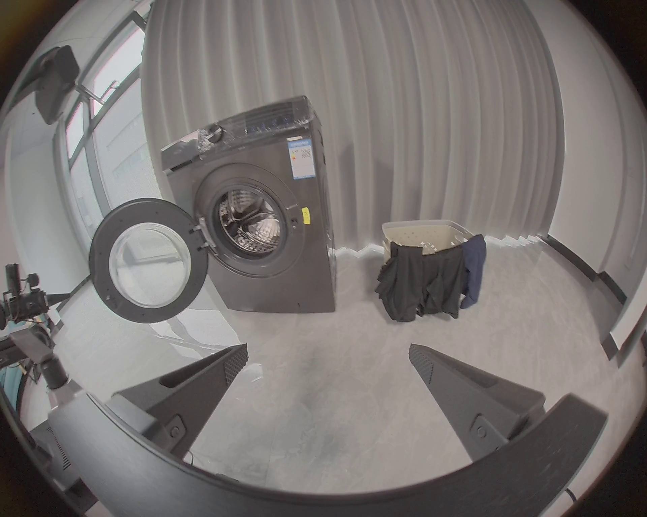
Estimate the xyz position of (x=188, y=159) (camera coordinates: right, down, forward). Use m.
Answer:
(-0.458, -0.335, 0.455)

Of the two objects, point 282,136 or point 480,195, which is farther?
point 480,195

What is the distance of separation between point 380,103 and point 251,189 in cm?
86.9

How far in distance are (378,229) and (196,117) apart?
143.4 centimetres

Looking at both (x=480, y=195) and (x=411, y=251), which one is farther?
(x=480, y=195)

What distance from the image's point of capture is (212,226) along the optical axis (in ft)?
1.996

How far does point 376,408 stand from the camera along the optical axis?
17.11 inches

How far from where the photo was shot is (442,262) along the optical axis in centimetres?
54.5

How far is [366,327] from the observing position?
0.716 metres

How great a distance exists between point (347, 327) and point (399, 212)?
778mm

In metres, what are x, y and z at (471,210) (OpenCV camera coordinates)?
(1.028, -0.333, 0.975)

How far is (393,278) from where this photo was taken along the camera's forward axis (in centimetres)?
59.6

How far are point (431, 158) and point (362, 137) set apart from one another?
434 mm

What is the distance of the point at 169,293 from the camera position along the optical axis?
523 mm

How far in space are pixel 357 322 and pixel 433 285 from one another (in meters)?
0.353

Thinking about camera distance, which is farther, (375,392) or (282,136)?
(375,392)

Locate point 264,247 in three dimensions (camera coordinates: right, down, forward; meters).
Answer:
(-0.263, -0.047, 0.749)

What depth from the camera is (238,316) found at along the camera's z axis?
849 millimetres

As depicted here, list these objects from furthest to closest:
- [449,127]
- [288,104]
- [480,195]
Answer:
[480,195]
[449,127]
[288,104]

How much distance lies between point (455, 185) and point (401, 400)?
121.9 cm

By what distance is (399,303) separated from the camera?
0.599m

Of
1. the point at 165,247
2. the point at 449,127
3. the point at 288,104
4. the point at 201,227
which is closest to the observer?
the point at 288,104

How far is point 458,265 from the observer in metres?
0.537
